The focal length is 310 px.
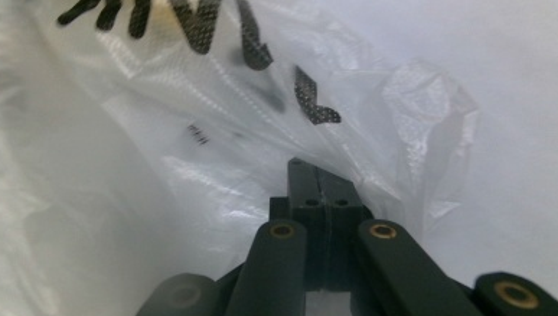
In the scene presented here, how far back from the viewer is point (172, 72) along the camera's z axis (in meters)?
0.148

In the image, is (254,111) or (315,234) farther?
(254,111)

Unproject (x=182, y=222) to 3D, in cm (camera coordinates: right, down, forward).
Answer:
(-4.3, 2.9, 14.0)

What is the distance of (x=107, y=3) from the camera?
0.149 metres

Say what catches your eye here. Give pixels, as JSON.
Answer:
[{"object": "bag film", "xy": [254, 133]}]

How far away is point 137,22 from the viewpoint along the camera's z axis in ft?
0.478

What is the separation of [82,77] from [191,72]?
0.186 ft

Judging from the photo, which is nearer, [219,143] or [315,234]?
[315,234]

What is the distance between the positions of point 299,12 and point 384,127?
0.068 m

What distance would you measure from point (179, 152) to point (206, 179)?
0.060 ft

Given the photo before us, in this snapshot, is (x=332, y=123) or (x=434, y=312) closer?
(x=434, y=312)

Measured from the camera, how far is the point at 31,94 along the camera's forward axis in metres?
0.152

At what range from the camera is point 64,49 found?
0.516 feet

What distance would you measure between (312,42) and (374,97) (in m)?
0.039

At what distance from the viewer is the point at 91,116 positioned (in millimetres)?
151

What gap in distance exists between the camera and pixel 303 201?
84 millimetres

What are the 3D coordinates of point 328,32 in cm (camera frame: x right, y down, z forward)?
(2.3, -5.8, 14.4)

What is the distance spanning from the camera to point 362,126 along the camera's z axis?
125 mm
